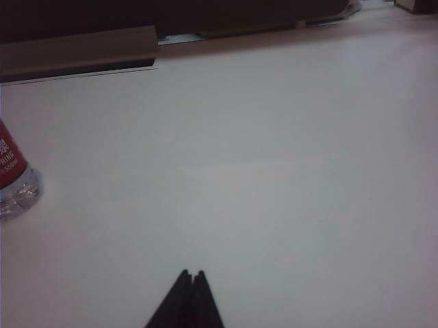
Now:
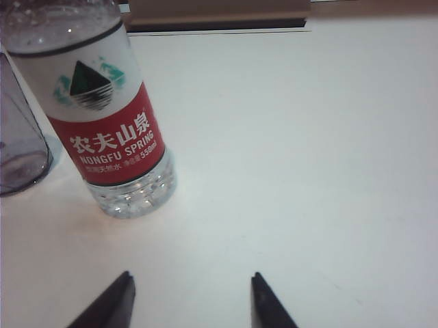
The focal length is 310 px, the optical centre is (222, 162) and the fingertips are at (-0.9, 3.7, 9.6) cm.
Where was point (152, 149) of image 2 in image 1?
[14, 164]
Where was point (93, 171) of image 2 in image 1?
out of view
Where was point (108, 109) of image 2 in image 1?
out of view
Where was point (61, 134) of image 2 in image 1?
out of view
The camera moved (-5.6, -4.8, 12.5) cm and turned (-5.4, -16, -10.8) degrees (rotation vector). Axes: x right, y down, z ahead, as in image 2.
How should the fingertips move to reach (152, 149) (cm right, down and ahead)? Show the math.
Match in image 1: (14, 164)
Lens distortion: small
Corrected for the turn = (14, 164) rotated by (5.4, 16, 10.8) degrees = (126, 109)
Parallax in y = 109 - 149 = -40 px
Pixels from centre = 109 - 162 = -53 px
Depth = (focal length * move down - pixels from centre * move ahead) / parallax = (310 * (-4.8) - (-53) * 12.5) / (-40) = (-1488 - (-662.5)) / (-40) = -825.5 / (-40) = 20.6 cm
Right of the camera = (x - centre x) * depth / focal length = (152 - 222) * 20.6 / 310 = -4.7 cm
Down from the camera = (y - centre y) * depth / focal length = (149 - 162) * 20.6 / 310 = -0.9 cm
From the fingertips = (right, down, depth) - fingertips = (-4.7, -0.9, 20.6) - (-0.9, 3.7, 9.6) = (-3.8, -4.6, 11.0) cm
Between the fingers? no
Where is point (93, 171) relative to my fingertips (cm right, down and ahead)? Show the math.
Match in image 1: out of view, so can't triangulate
Depth ≈ 19.9 cm
Right of the camera = (x - centre x) * depth / focal length = (93 - 222) * 19.9 / 310 = -8.3 cm
Down from the camera = (y - centre y) * depth / focal length = (171 - 162) * 19.9 / 310 = 0.6 cm
From the fingertips = (right, down, depth) - fingertips = (-8.3, 0.6, 19.9) - (-0.9, 3.7, 9.6) = (-7.4, -3.1, 10.3) cm
Between the fingers? no
